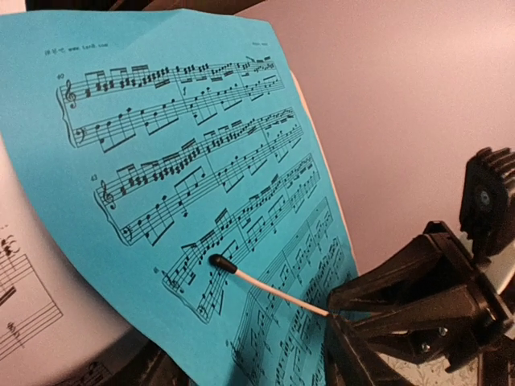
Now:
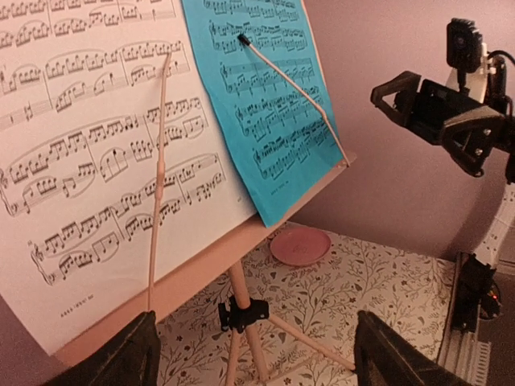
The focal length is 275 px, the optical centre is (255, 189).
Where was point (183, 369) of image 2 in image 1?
out of view
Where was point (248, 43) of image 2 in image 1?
[232, 268]
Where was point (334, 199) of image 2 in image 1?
hidden
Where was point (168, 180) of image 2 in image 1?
out of view
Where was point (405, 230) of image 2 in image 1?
hidden
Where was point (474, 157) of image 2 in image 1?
moved
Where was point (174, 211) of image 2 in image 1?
out of view
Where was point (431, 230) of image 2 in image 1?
hidden
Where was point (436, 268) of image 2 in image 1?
hidden
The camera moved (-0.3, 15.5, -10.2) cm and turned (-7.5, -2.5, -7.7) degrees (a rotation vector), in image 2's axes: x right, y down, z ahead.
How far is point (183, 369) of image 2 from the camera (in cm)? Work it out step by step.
Same point in image 1: out of view, so can't triangulate
Depth: about 52.3 cm
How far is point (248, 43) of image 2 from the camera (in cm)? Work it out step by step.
Same point in image 1: (232, 268)
Lens distortion: too large to triangulate
Depth: about 23.0 cm
